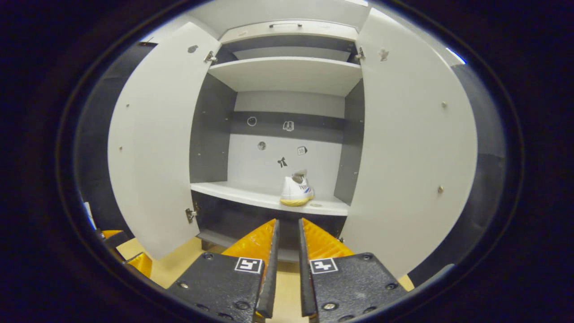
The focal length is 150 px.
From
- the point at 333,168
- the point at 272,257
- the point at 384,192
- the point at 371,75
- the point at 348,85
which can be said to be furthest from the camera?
the point at 333,168

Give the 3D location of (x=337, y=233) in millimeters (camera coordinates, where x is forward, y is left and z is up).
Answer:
(337, -135, -212)

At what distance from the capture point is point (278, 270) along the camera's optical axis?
1.256ft

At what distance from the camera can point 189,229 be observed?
1.088ft

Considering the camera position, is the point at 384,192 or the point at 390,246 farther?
the point at 384,192

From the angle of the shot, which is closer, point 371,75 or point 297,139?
point 371,75

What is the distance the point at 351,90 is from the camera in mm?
426

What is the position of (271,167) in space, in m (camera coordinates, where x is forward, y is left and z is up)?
(0.612, 0.070, -0.010)

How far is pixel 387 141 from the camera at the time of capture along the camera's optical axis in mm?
186

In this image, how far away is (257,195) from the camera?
40.7 cm

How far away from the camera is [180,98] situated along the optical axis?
25.5 cm

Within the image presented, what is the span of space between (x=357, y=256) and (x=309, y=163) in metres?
0.529

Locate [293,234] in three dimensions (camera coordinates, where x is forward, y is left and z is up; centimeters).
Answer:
(48.4, -2.3, -29.7)

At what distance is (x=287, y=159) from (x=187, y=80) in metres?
0.501

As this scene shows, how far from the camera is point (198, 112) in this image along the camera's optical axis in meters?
0.356

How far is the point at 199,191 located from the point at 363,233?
430 millimetres

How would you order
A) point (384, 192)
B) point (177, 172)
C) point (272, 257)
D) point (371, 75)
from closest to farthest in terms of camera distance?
point (272, 257) < point (384, 192) < point (371, 75) < point (177, 172)

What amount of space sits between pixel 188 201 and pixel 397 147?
1.718ft

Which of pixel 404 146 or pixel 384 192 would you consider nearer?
pixel 404 146

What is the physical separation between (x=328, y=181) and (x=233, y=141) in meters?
0.469

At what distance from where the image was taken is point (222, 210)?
0.578 m

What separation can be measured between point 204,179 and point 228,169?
18.7 cm

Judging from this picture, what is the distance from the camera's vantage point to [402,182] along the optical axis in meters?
0.138
